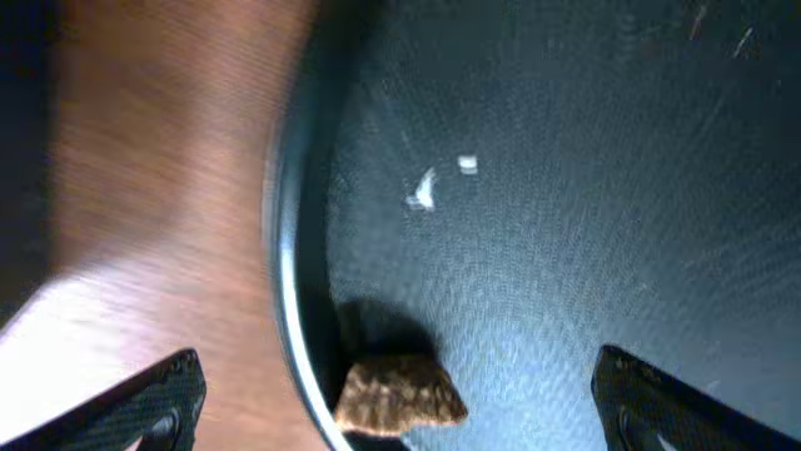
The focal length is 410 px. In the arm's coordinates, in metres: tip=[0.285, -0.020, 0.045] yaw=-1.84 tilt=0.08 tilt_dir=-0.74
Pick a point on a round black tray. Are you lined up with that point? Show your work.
Round black tray: pixel (290, 251)
Spot straight below the gripper: (394, 266)
Error right in the picture: about -0.033 m
Error up in the picture: about 0.011 m
Picture right, in the arm's axes = (cos(yaw), sin(yaw)) = (cos(-1.84), sin(-1.84)) = (-0.266, -0.964)
Picture up, in the arm's axes = (-sin(yaw), cos(yaw)) = (0.964, -0.266)
Move = error right * picture right + error up * picture up = -0.033 * (-0.266, -0.964) + 0.011 * (0.964, -0.266) = (0.019, 0.029) m
Target = tip + move = (0.285, -0.020) + (0.019, 0.029) = (0.304, 0.009) m
Length of the move = sqrt(0.019^2 + 0.029^2) = 0.035 m
Lined up (within 0.02 m)? 0.035 >= 0.02, so no
